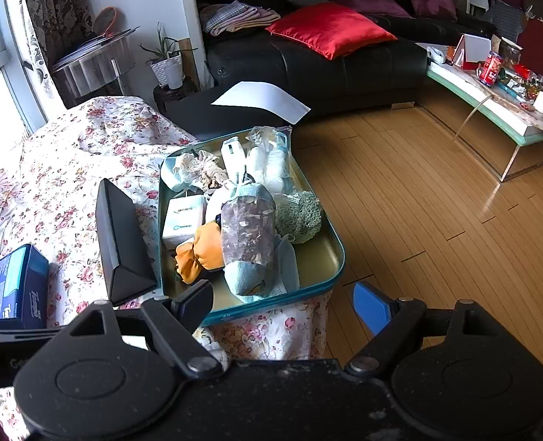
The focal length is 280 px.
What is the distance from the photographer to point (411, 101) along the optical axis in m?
1.156

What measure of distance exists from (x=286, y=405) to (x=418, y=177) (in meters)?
0.993

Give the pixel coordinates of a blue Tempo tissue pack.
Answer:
(19, 288)

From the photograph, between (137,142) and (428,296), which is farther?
(428,296)

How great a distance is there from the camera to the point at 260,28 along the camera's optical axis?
40.42 inches

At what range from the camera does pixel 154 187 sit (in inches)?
16.24

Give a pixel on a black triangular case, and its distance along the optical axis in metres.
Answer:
(120, 240), 0.265 metres

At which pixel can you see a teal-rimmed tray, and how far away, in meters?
(315, 286), 0.263 meters

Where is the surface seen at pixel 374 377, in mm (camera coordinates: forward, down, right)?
(55, 37, 24)

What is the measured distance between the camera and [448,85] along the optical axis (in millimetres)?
929

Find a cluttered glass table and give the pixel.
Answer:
(507, 95)

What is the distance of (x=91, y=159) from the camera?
0.448m

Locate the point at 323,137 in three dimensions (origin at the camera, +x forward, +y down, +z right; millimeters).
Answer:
(1052, -331, 203)

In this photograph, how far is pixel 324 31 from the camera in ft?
2.831

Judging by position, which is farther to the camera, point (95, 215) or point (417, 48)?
point (417, 48)

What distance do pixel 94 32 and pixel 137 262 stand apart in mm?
1125

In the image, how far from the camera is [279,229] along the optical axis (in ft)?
0.957

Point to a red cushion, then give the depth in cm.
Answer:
(330, 28), 86.6 cm

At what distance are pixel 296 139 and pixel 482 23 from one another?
2.600m

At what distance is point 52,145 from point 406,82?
1.341 m

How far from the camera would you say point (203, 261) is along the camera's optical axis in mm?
275

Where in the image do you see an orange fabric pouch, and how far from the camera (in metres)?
(200, 254), 0.273 metres

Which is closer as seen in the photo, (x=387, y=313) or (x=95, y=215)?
(x=387, y=313)
